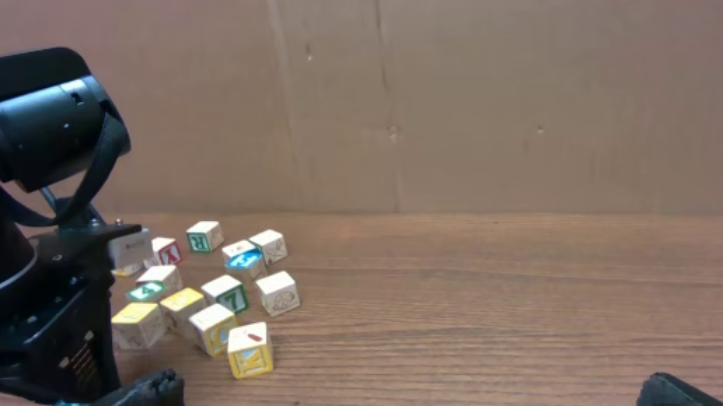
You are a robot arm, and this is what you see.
Tapping the yellow-faced cube at <250, 353> on its left edge sends it which way, toward the centre or away from the centre of the image?
Answer:
Toward the centre
If the image were mistakenly rotated a full 360 degrees, which side of centre would the yellow-faced cube at <250, 353> land on, right or left?
Answer:
Left
